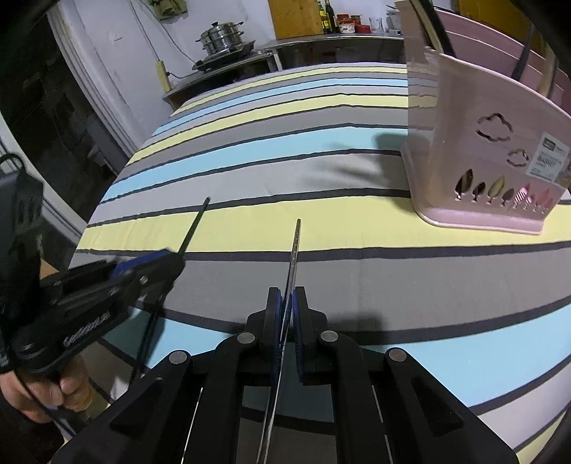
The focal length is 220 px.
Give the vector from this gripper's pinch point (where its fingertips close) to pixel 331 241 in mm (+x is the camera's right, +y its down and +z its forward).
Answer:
(30, -36, 13)

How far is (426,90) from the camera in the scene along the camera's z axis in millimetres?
82

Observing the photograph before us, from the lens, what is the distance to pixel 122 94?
75.1cm

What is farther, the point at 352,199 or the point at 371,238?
the point at 352,199

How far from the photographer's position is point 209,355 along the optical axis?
0.237ft

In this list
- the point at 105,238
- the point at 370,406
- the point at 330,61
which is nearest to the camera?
the point at 370,406

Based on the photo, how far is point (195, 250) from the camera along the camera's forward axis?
0.172 m

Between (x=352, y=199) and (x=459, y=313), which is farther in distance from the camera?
(x=352, y=199)

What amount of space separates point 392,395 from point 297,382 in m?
0.062

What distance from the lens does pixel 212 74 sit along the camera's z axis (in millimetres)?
925

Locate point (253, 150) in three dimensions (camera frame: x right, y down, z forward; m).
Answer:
(-0.033, -0.099, 0.229)

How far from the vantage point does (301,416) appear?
0.089m

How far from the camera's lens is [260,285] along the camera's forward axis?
13.9cm

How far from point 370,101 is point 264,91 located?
22.3 cm

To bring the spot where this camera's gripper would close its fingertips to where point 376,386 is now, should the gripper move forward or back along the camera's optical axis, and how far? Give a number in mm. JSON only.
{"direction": "back", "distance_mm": 65}

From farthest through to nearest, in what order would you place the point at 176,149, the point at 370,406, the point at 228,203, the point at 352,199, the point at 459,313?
the point at 176,149, the point at 228,203, the point at 352,199, the point at 459,313, the point at 370,406

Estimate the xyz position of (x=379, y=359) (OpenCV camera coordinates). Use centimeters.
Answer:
(3.6, 4.5, 6.8)

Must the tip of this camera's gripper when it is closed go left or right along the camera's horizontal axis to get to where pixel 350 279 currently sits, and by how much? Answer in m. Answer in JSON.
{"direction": "right", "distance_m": 0.039}

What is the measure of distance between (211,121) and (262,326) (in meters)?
0.364

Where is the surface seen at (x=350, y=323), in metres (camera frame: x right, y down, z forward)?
(0.037, 0.046, 0.111)

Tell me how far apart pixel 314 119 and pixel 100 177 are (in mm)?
3281

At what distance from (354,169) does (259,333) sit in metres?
0.150

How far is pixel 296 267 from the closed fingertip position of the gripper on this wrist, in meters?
0.022

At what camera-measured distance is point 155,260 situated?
5.78 inches

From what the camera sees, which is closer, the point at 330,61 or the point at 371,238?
the point at 371,238

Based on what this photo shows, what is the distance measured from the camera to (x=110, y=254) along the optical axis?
214mm

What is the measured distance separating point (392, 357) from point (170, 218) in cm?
22.1
